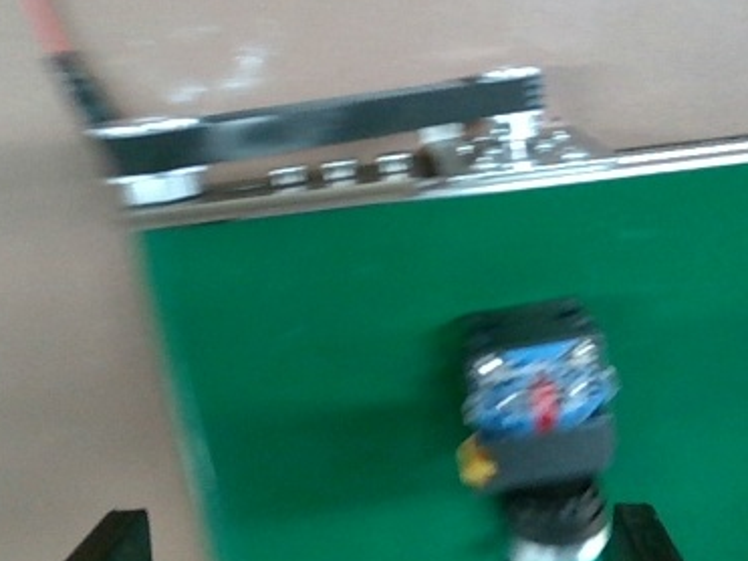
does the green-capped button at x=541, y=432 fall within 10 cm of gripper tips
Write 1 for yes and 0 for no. 1
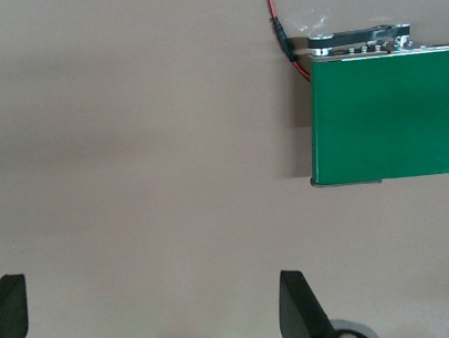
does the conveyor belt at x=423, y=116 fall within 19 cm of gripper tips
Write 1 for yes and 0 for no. 0
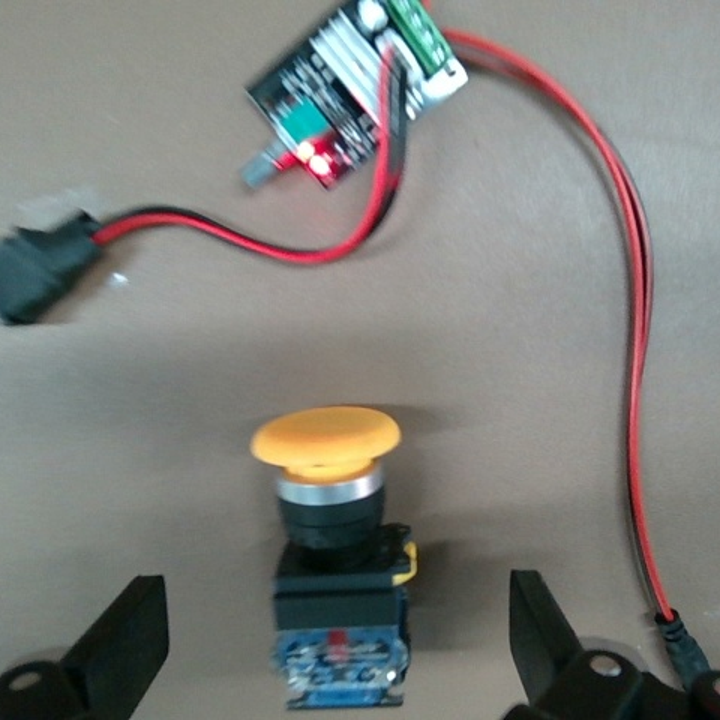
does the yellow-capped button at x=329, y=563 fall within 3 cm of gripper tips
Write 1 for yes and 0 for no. 1
